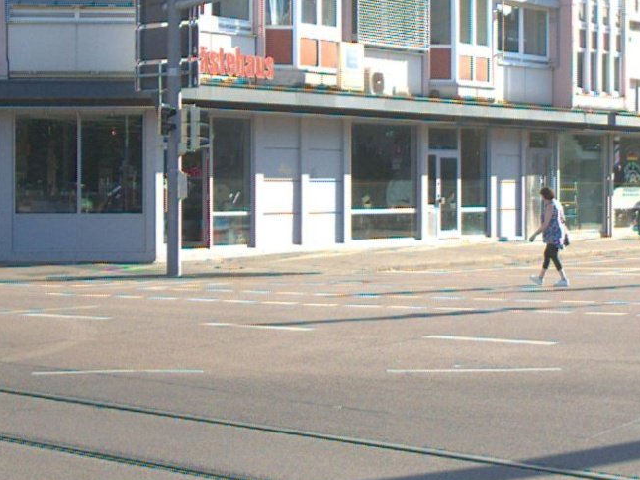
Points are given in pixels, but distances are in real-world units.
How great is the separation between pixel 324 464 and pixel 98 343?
7.14 m

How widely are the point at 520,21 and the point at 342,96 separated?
34.3 ft

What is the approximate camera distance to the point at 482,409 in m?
11.4

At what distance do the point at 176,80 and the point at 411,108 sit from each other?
10.7m

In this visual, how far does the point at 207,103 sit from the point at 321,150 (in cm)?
535

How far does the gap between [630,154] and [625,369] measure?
39.4m

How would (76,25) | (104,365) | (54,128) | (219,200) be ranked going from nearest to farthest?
(104,365) → (76,25) → (219,200) → (54,128)

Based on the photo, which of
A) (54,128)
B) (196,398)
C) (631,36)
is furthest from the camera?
(631,36)

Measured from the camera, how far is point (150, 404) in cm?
1187

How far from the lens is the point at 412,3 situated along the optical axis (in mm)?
42541

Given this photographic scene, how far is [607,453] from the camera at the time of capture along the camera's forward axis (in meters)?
9.71

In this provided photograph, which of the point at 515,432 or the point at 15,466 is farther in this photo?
the point at 515,432

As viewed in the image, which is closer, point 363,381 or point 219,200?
point 363,381

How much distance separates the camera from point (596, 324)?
17.9 m

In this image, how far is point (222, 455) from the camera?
31.5 feet

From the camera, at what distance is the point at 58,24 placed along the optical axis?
34237 mm

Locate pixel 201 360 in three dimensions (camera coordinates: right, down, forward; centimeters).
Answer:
(-107, 104, 1442)

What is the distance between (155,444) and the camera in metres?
10.1

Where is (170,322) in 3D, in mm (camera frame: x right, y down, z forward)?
(-1760, 914, 18800)

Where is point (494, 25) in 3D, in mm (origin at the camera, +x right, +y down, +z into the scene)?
(4945, -5805, 45319)

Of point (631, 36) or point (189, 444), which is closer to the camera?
point (189, 444)

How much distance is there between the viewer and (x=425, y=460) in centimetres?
943

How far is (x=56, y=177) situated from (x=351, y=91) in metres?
8.79
